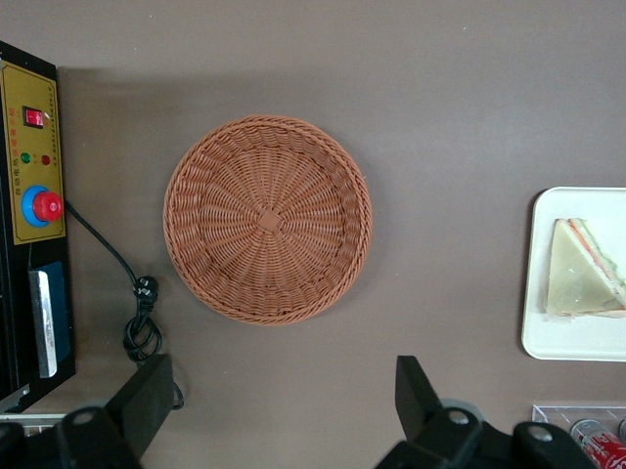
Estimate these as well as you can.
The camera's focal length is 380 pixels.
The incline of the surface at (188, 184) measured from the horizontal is 51°.
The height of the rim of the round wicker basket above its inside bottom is 4.2 centimetres.
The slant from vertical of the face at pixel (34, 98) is 2°.
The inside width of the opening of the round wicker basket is 27.5 centimetres.
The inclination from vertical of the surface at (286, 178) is 88°.
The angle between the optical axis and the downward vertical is 8°.
